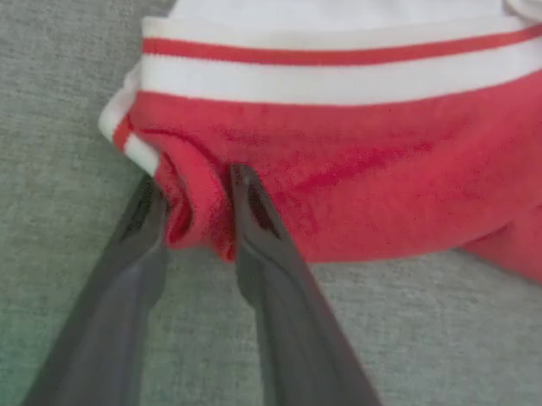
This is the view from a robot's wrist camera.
What's the distance from my viewpoint to the spot at x=110, y=311?
[A] 0.045 m
[B] 0.064 m
[C] 0.032 m
[D] 0.023 m
-> B
What's the distance from my viewpoint to the spot at x=247, y=36?
[A] 0.061 m
[B] 0.096 m
-> B
What's the distance from my viewpoint to the spot at x=88, y=150?
[A] 0.163 m
[B] 0.050 m
[C] 0.295 m
[D] 0.090 m
-> D
What's the distance from my viewpoint to the spot at x=89, y=50?
[A] 0.022 m
[B] 0.091 m
[C] 0.045 m
-> B
